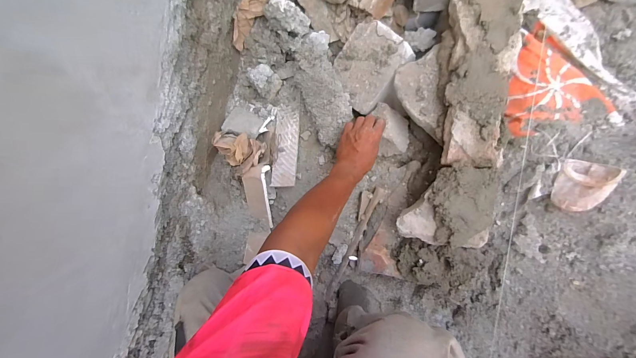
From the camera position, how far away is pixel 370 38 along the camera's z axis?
23.54 inches

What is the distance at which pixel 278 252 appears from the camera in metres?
0.317

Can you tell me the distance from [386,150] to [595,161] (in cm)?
36.3

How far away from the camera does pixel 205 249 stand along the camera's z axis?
62.8 cm

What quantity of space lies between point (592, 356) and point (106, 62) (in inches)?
34.52

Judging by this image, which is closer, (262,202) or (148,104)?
(148,104)

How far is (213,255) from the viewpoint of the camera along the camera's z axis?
2.080 ft

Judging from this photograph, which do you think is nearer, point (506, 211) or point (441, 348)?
point (441, 348)

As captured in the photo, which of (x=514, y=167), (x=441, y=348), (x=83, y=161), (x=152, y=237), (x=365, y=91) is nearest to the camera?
(x=441, y=348)

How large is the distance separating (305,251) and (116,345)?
365mm

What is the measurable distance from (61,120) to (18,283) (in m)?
0.185

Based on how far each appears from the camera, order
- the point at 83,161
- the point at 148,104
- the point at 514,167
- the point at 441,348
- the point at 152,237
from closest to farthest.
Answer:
the point at 441,348
the point at 83,161
the point at 148,104
the point at 152,237
the point at 514,167

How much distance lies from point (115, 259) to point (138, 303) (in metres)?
0.112

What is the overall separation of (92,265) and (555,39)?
34.07 inches

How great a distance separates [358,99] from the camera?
2.091 ft

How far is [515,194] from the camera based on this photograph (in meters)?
0.535

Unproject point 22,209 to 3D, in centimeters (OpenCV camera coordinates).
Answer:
(-31.8, 3.3, 29.8)

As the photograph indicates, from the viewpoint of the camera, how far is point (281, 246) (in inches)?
13.13

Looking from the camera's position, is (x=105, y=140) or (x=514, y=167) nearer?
(x=105, y=140)

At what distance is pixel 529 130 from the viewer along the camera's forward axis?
0.538 m

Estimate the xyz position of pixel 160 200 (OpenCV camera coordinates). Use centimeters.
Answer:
(-27.8, 3.8, 48.8)

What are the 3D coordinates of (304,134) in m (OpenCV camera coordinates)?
(-0.031, -0.104, 0.639)

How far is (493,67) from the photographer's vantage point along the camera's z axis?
484 millimetres
